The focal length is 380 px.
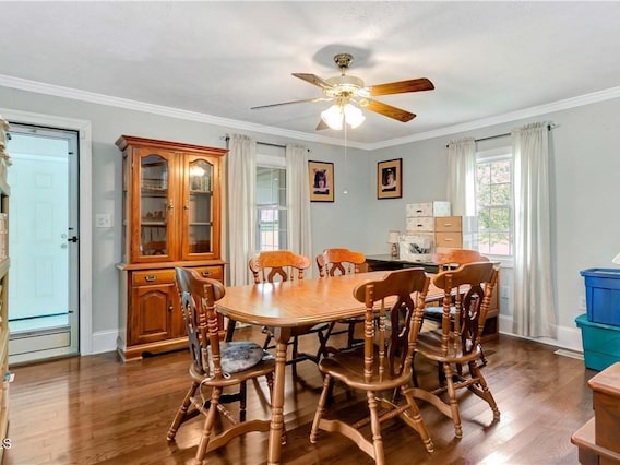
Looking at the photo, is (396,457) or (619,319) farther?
(619,319)

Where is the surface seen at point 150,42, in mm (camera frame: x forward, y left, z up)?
(2508, 1045, 1248)

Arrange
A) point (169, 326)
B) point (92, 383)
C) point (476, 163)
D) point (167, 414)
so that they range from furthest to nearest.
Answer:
1. point (476, 163)
2. point (169, 326)
3. point (92, 383)
4. point (167, 414)

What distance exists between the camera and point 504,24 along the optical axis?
7.34 ft

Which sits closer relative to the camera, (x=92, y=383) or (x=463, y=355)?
(x=463, y=355)

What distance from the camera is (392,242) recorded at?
5010mm

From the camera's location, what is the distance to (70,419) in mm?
2337

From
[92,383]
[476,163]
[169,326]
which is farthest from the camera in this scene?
[476,163]

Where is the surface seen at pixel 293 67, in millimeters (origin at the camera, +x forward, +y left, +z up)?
(2858, 125, 1252)

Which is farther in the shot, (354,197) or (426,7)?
(354,197)

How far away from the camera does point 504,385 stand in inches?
108

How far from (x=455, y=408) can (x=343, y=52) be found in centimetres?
238

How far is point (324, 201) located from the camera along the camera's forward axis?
17.3 feet

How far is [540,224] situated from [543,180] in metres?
0.44

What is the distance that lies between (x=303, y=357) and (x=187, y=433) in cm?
104

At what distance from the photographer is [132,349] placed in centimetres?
337

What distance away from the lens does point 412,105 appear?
3.78m

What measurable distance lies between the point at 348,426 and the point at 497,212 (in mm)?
3261

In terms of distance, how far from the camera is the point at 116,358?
11.3 ft

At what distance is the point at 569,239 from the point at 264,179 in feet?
11.1

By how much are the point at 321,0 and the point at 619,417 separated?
220 centimetres

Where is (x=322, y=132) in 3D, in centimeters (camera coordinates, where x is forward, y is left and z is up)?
(503, -17, 133)

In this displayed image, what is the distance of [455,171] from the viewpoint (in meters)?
4.45
